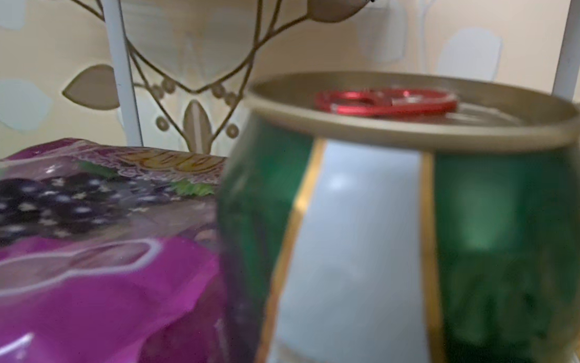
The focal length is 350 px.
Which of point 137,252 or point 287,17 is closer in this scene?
point 137,252

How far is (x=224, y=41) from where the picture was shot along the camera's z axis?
43.2 cm

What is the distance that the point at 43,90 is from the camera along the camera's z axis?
53.2 centimetres

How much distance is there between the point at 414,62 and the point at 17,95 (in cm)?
49.4

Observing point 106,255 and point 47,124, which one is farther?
point 47,124

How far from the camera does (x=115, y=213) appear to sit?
5.24 inches

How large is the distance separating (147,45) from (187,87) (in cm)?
5.9

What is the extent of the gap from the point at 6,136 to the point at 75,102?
118 millimetres

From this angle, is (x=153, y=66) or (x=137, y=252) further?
(x=153, y=66)

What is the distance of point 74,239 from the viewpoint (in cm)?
11.5

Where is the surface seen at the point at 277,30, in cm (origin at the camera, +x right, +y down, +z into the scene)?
(-1.0, -15.7, 40.7)

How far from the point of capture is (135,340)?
75 mm

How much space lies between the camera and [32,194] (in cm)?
14.4

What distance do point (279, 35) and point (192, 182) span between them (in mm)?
291

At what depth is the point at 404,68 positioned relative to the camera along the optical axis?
14.55 inches

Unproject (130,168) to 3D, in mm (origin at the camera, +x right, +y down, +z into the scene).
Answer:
(-63, -6, 173)

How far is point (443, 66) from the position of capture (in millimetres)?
354
